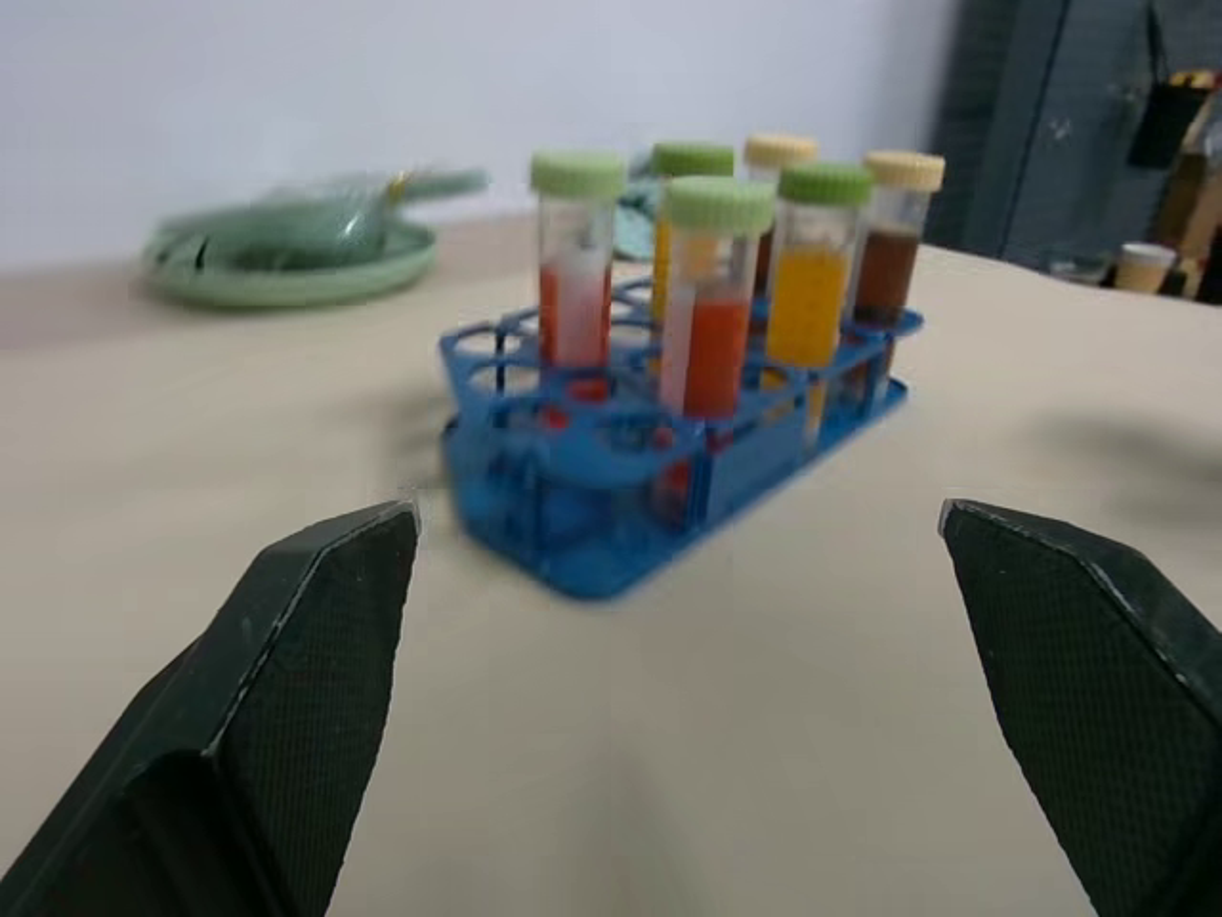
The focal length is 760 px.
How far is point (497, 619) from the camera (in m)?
0.22
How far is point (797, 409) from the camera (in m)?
0.30
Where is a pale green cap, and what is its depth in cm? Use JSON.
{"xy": [579, 176], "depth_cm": 26.2}
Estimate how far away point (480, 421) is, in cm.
24.3
